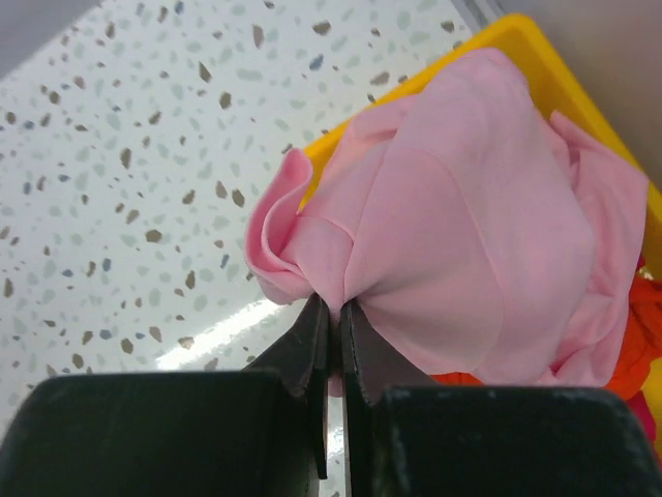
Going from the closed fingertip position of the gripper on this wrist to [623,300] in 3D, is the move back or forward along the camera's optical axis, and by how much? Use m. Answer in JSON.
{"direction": "forward", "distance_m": 0.096}

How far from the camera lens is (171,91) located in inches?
18.52

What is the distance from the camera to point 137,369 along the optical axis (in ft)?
1.508

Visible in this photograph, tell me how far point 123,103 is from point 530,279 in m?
0.502

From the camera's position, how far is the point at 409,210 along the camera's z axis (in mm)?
148

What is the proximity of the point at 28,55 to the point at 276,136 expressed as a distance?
1.214 ft

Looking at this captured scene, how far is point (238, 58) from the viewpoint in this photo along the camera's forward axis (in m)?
0.453

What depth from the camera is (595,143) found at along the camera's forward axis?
300mm

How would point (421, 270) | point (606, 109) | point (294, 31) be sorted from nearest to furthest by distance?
point (421, 270) < point (606, 109) < point (294, 31)

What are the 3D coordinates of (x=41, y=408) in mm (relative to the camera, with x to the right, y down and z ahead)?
(-24, 12, 32)

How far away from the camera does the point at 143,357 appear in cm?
45.9

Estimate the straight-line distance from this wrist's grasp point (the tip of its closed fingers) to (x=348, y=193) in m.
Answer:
0.041

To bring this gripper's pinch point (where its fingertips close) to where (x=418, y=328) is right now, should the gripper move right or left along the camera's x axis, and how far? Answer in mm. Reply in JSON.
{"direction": "right", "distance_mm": 31}

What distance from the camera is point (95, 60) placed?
497 mm

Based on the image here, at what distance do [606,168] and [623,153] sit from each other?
0.114ft

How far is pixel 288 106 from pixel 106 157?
0.235m

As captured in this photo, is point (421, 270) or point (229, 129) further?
point (229, 129)

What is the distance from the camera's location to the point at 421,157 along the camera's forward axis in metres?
0.154

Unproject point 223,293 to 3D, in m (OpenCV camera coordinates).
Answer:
(-0.125, 0.042, 0.441)

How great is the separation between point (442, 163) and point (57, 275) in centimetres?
51.3

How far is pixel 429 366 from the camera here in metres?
0.162

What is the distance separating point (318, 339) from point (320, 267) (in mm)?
39

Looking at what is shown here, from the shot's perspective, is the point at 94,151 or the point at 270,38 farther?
the point at 94,151

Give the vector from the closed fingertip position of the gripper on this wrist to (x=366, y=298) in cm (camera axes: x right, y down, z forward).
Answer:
(1.1, -0.3, -0.7)

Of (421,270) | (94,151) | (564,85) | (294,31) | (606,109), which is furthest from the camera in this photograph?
(94,151)

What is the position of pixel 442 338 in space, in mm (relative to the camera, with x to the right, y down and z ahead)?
(40, 32, 158)

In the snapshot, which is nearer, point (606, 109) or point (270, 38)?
point (606, 109)
